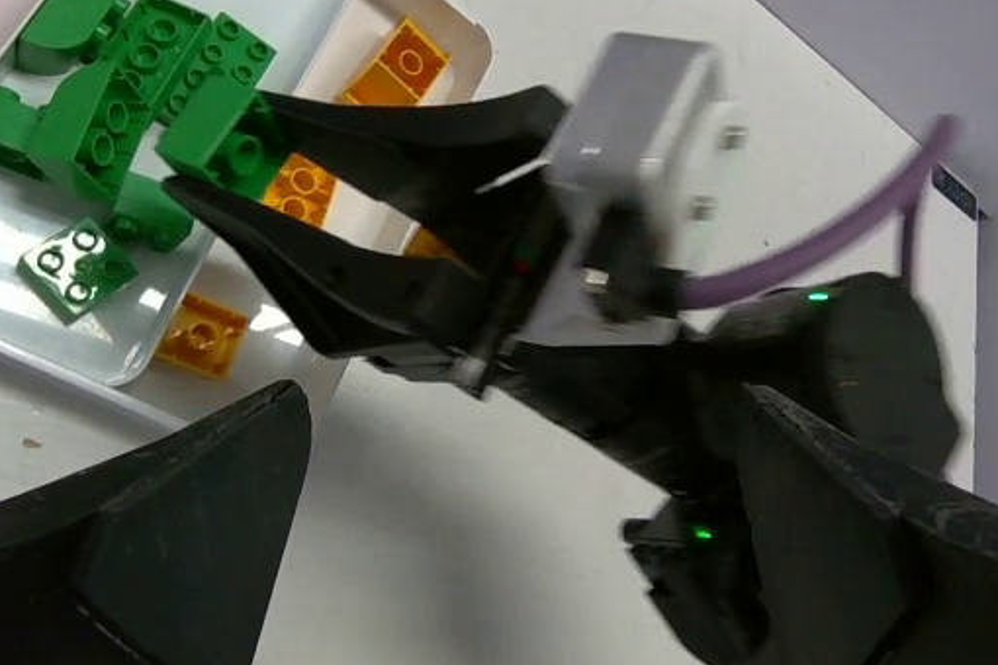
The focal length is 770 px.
What's the horizontal offset of the square green brick at pixel (x=77, y=266) from the tool tip in this view? (in mm) A rough figure will do.
left by 191
Given the gripper's current pointing direction, how far ahead of the fingertips is the square green brick at pixel (x=77, y=266)? (in mm) A rough figure will do. Digits only.
133
